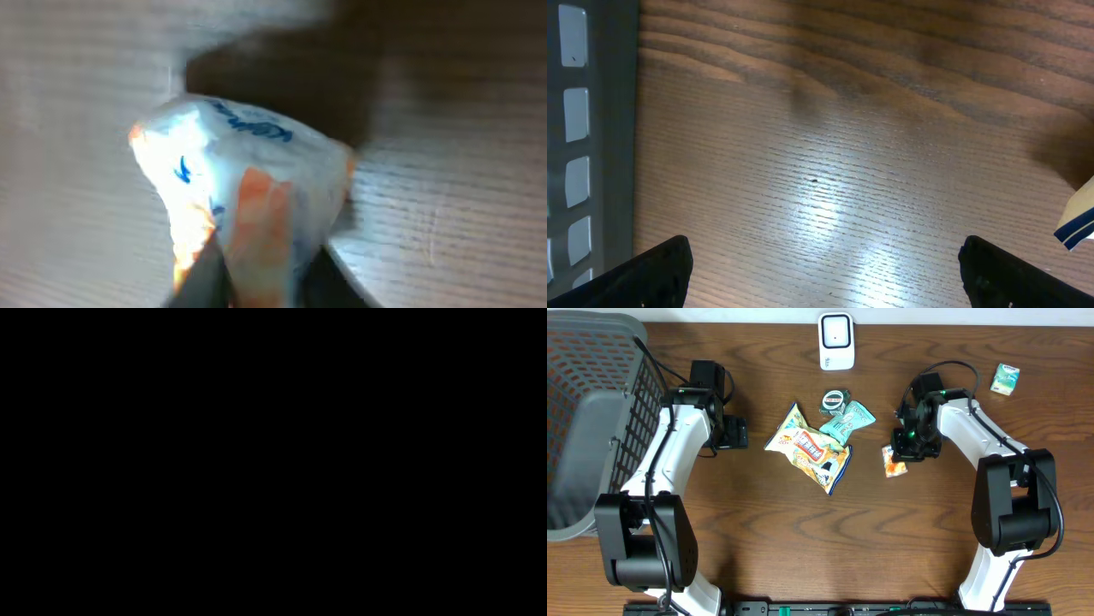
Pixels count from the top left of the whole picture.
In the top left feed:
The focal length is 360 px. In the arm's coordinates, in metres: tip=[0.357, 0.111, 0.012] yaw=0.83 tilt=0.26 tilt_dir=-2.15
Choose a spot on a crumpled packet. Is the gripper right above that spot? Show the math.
Crumpled packet: pixel (234, 165)
Spot straight below the gripper: (272, 201)
Offset right in the image ≈ -0.002 m
Offset up in the image ≈ 0.032 m
Image right, in the arm's axes = (cos(yaw), sin(yaw)) = (cos(0.83), sin(0.83)) = (0.675, 0.738)
Image up, in the arm's axes = (-sin(yaw), cos(yaw)) = (-0.738, 0.675)
Move = offset right · image right + offset up · image up = -0.002 · (0.675, 0.738) + 0.032 · (-0.738, 0.675) = (-0.025, 0.020) m
Goal = tip + move = (0.357, 0.111) + (-0.025, 0.020) = (0.332, 0.131) m
Length of the move = √((-0.025)² + 0.020²) = 0.032 m
Lined up (within 0.02 m)? 0.032 ≥ 0.02, so no
